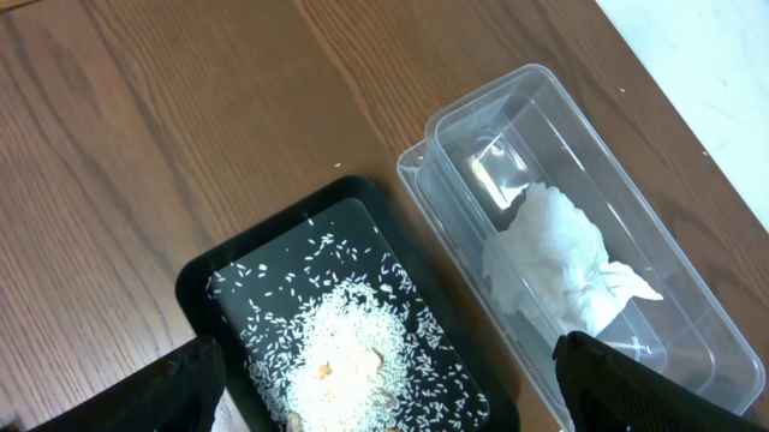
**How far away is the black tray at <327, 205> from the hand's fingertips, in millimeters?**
292

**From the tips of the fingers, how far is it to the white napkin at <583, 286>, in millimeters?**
330

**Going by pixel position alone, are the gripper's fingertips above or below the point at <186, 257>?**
below

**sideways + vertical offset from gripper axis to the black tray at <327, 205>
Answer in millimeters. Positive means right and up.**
-58, -84

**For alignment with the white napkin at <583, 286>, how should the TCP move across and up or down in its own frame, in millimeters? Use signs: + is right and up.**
185, -148

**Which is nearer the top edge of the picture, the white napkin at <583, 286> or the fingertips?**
the white napkin at <583, 286>

